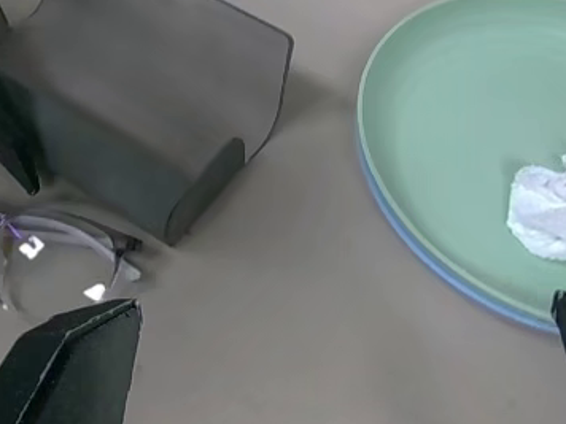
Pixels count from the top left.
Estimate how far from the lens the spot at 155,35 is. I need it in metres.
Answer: 0.108
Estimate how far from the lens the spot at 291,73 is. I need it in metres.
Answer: 0.117
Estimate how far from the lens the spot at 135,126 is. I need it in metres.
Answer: 0.096
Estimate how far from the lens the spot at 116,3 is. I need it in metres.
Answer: 0.109
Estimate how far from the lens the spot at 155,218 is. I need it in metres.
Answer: 0.088
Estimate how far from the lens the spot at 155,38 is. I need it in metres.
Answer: 0.108
